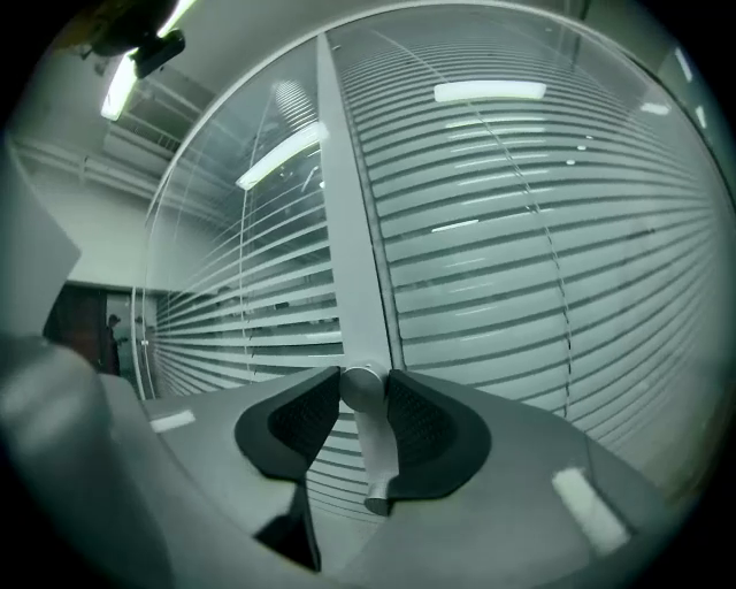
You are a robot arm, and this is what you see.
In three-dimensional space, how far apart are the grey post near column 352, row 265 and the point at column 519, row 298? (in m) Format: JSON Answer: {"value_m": 0.129}
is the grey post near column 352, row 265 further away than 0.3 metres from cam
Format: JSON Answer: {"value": false}
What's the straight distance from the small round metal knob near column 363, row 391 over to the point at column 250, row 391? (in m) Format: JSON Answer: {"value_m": 0.075}
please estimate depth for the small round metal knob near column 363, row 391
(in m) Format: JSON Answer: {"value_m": 0.112}
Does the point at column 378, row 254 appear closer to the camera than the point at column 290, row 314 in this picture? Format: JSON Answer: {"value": true}
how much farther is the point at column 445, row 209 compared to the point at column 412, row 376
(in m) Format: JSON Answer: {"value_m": 0.028}
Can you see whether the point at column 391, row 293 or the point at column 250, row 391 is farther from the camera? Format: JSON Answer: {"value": "point at column 391, row 293"}
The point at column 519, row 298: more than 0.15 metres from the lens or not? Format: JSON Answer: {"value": false}
